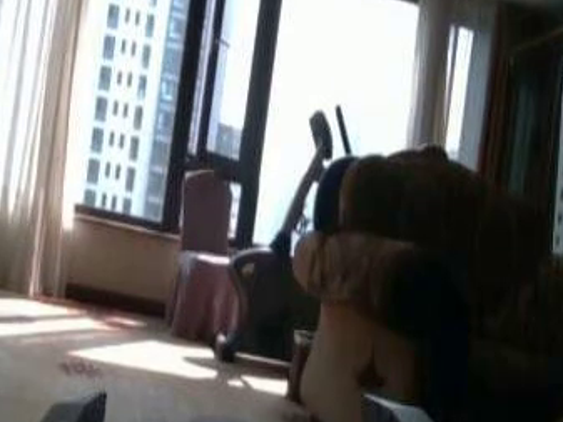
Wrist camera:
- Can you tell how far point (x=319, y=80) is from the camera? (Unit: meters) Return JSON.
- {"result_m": 4.54}
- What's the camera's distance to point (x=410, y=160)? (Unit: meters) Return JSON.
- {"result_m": 2.48}
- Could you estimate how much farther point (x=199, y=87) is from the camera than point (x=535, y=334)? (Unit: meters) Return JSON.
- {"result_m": 2.07}
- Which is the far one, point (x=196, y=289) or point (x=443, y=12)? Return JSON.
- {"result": "point (x=443, y=12)"}
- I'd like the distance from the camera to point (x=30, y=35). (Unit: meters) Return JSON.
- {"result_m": 3.75}
